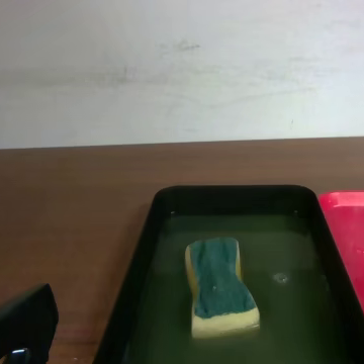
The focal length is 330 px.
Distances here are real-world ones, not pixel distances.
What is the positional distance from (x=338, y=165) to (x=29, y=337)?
1.662 ft

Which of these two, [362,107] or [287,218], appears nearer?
[287,218]

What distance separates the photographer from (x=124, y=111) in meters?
0.614

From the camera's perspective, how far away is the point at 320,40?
0.518 meters

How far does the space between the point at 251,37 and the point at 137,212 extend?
0.338 m

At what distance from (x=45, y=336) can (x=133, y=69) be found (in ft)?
1.762

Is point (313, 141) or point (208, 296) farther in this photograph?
point (313, 141)

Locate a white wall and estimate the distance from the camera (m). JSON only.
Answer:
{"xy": [220, 71], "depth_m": 0.560}

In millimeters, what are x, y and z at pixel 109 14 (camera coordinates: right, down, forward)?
(-114, -267, 538)

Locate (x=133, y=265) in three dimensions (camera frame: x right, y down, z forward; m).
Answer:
(-0.042, 0.073, 0.295)

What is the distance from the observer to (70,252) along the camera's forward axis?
1.265 feet

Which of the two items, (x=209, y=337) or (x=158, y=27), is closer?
(x=209, y=337)

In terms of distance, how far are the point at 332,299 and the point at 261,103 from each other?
1.269 feet

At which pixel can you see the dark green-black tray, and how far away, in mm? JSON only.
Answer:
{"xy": [286, 299], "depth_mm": 289}

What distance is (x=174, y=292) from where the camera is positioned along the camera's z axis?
313 millimetres

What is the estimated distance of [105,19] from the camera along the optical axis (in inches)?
21.34

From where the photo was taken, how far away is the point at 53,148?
0.656 m

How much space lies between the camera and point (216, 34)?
0.533 metres

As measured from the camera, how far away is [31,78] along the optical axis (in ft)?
1.980
